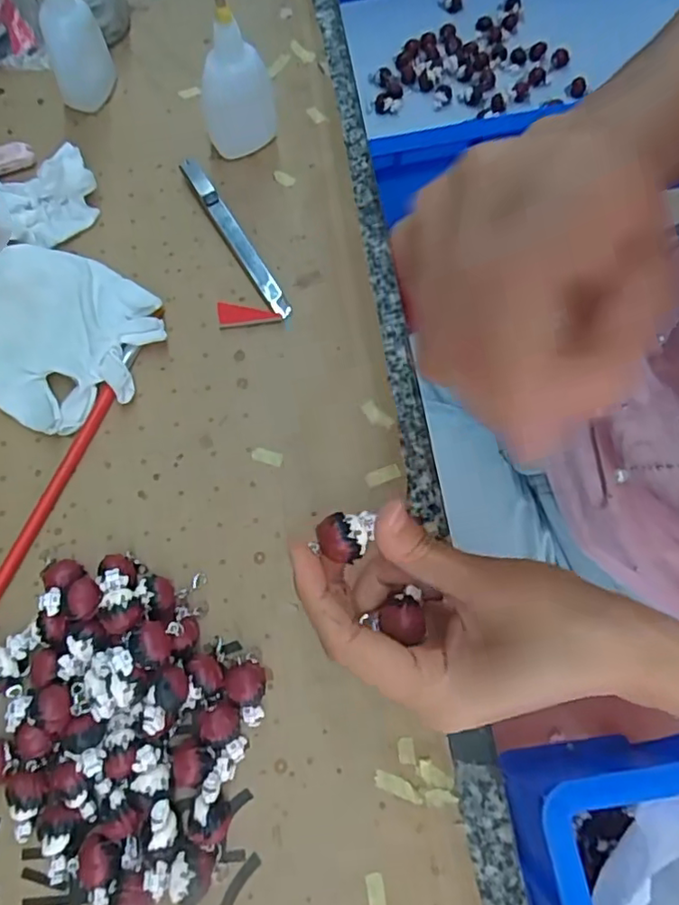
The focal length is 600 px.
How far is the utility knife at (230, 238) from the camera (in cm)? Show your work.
Edges: (184, 161), (288, 318)
Actual span across the view ≈ 11.7 cm
Apparent span = √((288 − 184)² + (318 − 161)²) = 188 px
Distance = focal length × actual span / apparent span = 600 × 11.7 / 188 = 37.3 cm
